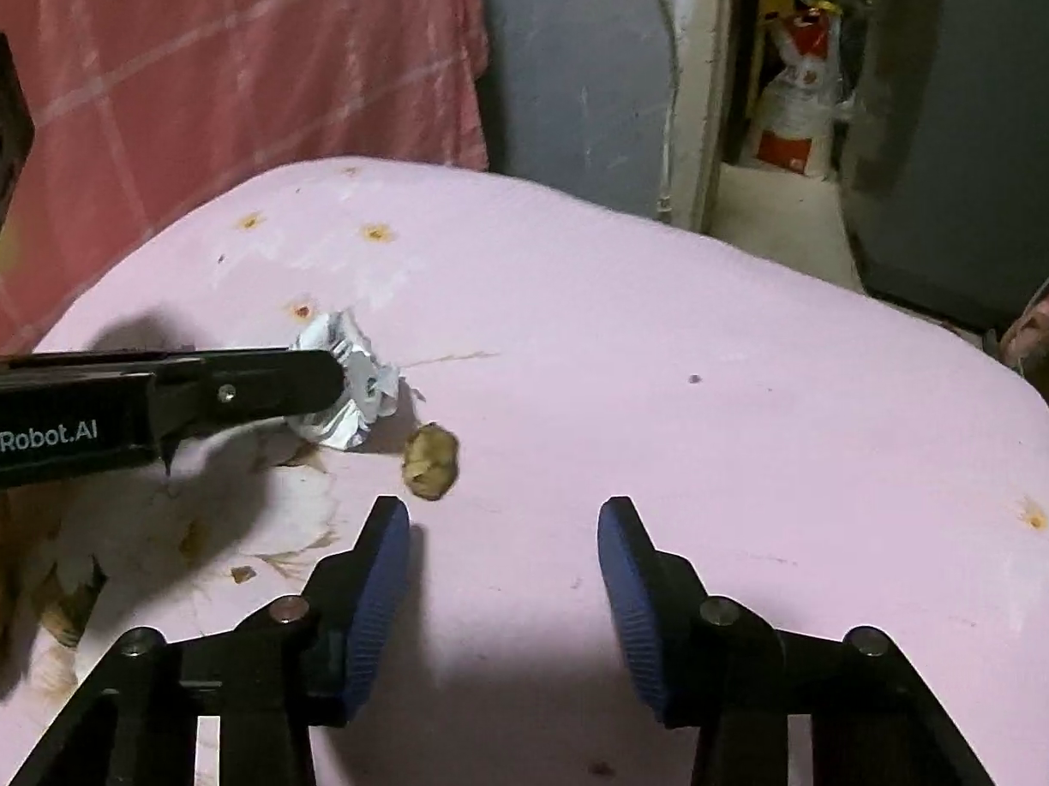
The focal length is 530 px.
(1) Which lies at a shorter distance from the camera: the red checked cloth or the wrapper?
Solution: the wrapper
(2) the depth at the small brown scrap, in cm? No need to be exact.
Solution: 14 cm
